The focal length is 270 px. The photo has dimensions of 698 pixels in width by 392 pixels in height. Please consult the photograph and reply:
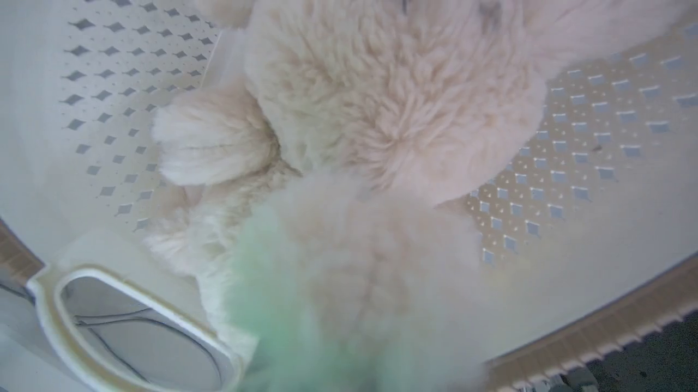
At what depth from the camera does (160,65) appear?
16.8 centimetres

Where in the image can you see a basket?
[573, 136]

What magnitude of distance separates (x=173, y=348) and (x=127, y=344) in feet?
0.260

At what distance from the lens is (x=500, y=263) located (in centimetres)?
13.6

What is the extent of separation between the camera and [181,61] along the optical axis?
181 mm

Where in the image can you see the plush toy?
(382, 108)

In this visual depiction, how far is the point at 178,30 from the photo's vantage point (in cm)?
16.5

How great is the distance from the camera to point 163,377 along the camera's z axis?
1.420 ft

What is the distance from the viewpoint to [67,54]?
119 millimetres

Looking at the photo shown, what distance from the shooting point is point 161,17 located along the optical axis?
0.150 metres

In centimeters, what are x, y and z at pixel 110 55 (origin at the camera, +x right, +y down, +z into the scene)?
(-12.6, -7.2, 13.8)

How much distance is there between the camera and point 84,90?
136mm

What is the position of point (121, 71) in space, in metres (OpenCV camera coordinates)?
(-0.128, -0.068, 0.149)
